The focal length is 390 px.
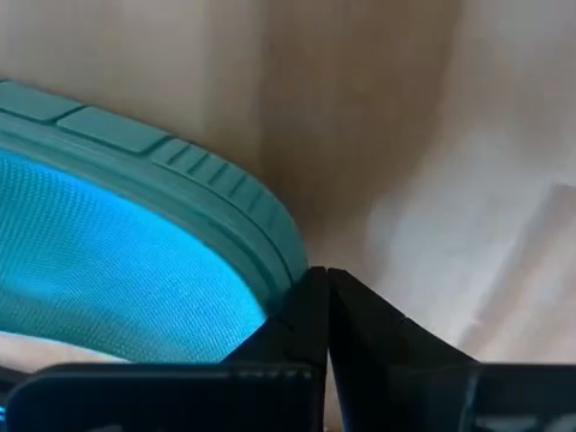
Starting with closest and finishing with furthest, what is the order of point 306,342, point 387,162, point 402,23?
1. point 306,342
2. point 402,23
3. point 387,162

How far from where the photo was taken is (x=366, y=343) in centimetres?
6.6

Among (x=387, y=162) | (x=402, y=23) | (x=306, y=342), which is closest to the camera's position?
(x=306, y=342)

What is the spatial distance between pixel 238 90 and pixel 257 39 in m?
0.014

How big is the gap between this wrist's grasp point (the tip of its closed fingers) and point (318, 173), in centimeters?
3.3

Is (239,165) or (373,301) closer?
(373,301)

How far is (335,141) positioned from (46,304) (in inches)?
5.18

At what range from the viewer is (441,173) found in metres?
0.104

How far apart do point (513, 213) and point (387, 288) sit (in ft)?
0.154

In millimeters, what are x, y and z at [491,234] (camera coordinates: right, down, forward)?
(59, 5, 112)

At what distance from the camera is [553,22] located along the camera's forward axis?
79mm

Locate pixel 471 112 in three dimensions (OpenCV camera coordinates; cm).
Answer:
(4.4, -2.5, 9.3)

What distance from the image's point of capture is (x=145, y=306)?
0.144m

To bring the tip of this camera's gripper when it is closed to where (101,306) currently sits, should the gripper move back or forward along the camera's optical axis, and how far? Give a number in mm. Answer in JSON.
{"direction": "forward", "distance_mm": 41}

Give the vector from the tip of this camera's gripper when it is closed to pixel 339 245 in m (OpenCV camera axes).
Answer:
(0.004, -0.010, 0.017)

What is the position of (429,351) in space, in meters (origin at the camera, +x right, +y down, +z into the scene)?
(0.023, 0.022, 0.061)

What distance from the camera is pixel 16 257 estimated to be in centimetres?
13.9

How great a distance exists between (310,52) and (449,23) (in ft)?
0.103

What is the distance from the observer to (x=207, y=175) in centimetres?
10.4

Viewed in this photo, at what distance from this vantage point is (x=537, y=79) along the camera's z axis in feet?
0.281

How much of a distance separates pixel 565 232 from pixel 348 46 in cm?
7.9

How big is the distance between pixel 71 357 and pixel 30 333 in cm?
4.5

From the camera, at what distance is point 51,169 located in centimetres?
10.0

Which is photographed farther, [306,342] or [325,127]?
[325,127]

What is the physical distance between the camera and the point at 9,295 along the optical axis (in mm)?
153

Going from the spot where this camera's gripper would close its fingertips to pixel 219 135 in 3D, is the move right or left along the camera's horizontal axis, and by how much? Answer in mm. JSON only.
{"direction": "left", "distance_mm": 32}

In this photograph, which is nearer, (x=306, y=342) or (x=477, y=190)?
(x=306, y=342)
